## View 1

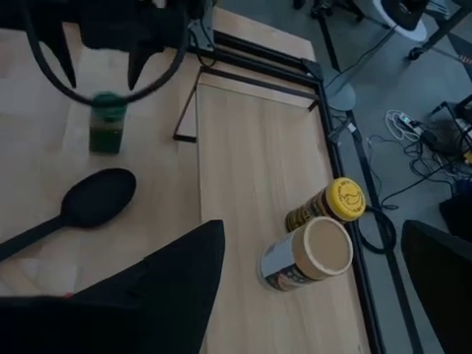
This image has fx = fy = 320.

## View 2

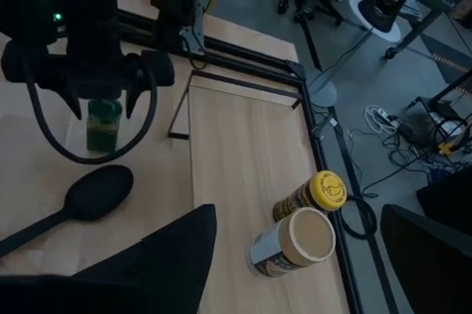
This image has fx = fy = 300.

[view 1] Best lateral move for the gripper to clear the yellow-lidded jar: left.
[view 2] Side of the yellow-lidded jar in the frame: right.
